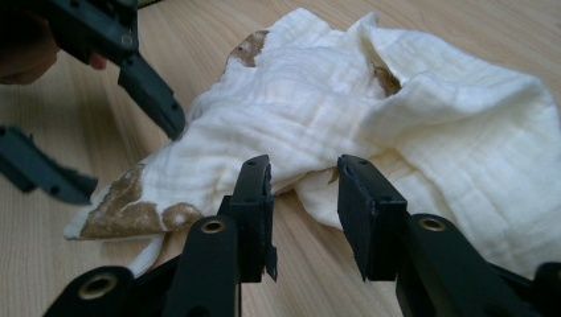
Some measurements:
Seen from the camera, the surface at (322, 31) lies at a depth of 222 millimeters.
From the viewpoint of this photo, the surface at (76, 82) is 230 millimeters away.
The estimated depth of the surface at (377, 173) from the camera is 83 millimeters.
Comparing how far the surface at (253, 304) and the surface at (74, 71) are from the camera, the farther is the surface at (74, 71).
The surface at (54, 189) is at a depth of 116 millimeters.
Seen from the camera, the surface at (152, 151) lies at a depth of 185 millimeters.
